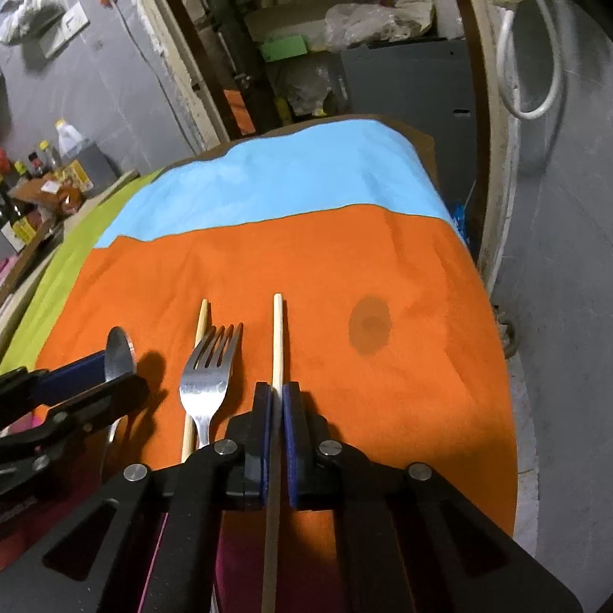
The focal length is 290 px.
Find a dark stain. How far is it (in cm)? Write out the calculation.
Pixel: (368, 324)
Opposite edges: (348, 325), (392, 325)
Apparent size = 392 - 348 = 44 px
True size ≈ 2.1 cm
Depth = focal length * true size / apparent size = 290 * 2.1 / 44 = 13.8 cm
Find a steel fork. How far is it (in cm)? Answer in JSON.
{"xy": [208, 372], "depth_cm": 13.3}
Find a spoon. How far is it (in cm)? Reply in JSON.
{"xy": [120, 352], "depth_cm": 14.2}
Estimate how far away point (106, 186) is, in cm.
61.1
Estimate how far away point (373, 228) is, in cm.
16.4
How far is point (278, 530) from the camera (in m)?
0.086
